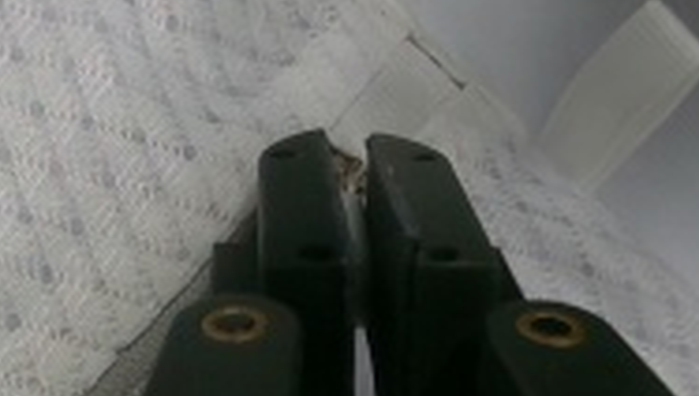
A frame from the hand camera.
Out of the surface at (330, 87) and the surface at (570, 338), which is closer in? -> the surface at (570, 338)
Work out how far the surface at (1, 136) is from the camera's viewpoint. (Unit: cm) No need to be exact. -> around 11 centimetres
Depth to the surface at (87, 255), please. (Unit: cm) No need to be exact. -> around 11 centimetres
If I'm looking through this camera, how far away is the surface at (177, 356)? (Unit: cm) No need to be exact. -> around 7 centimetres
